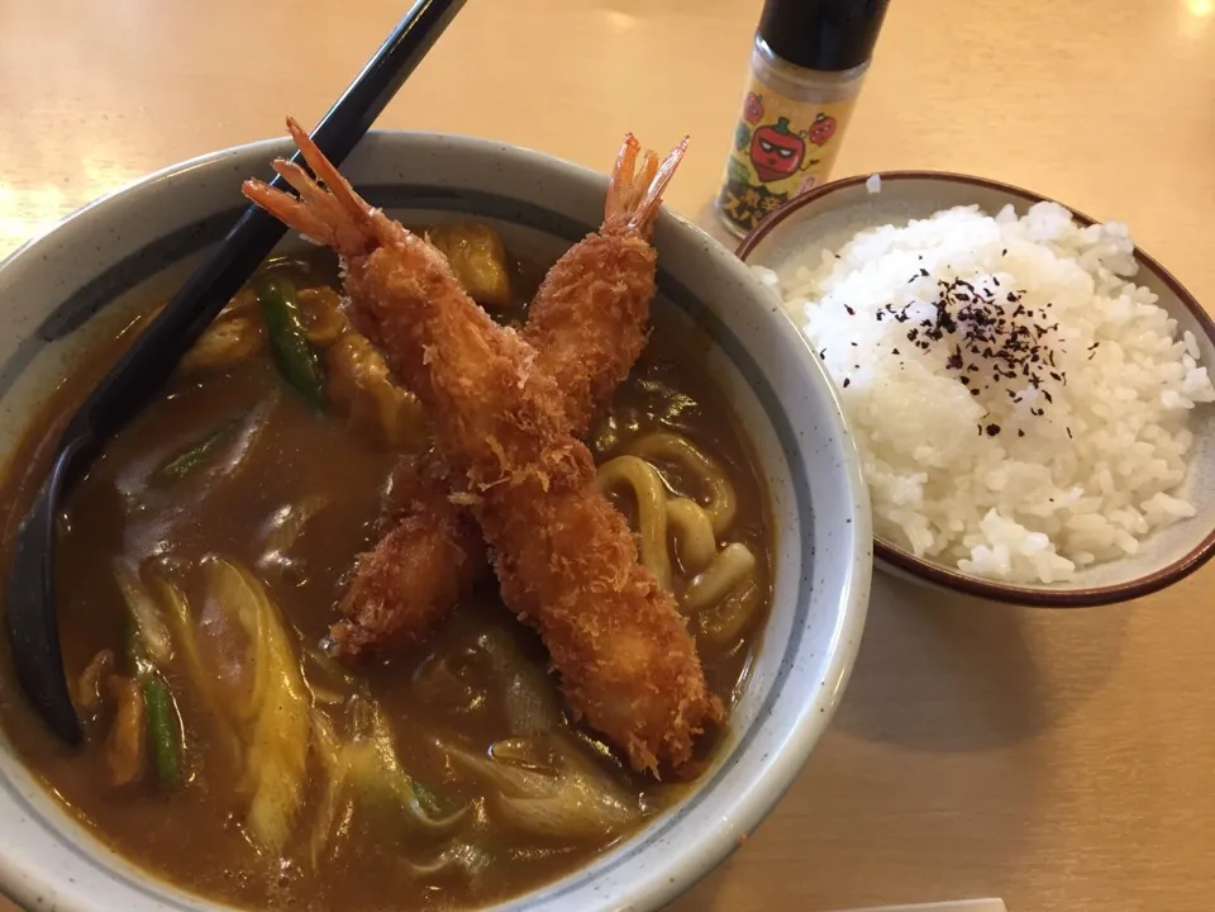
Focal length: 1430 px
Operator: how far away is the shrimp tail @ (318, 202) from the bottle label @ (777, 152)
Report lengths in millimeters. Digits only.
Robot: 166
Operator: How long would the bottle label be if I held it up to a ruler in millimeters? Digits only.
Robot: 53
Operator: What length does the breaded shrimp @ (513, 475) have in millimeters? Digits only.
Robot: 166
